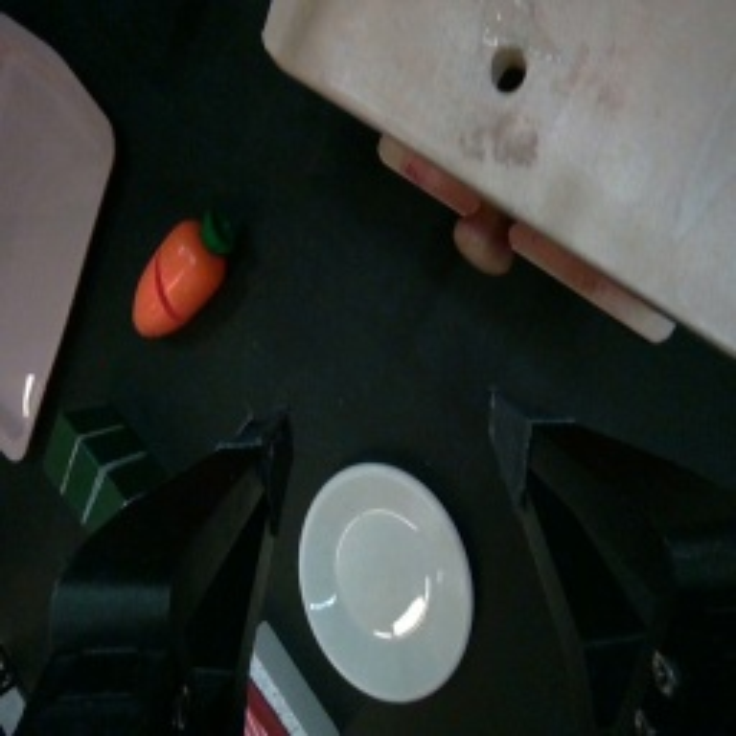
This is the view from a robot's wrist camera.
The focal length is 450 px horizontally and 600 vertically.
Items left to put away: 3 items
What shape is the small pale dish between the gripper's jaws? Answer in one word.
Round
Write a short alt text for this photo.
A robot gripper hovers over a dark surface with a toy carrot, a small pale dish and other objects around it.
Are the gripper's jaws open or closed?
They are open.
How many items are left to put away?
There are 3 items left to put away.
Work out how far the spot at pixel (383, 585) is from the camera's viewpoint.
0.237 meters or so.
